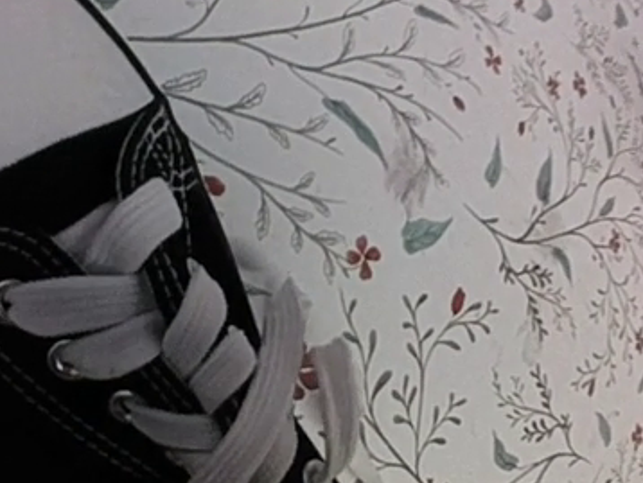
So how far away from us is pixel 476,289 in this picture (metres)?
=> 0.253 metres
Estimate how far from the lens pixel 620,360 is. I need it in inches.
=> 13.5 inches
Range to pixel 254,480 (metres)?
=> 0.115 metres
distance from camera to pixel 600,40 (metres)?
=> 0.372 metres
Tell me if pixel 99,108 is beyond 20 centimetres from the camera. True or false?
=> false
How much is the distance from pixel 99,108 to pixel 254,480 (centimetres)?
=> 8.1 centimetres
